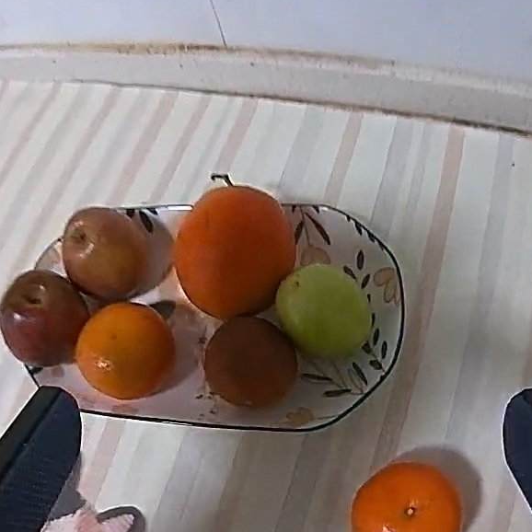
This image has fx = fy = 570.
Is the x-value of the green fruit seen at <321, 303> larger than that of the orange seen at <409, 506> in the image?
no
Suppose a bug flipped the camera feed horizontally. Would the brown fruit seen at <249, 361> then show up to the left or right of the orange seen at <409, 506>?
right
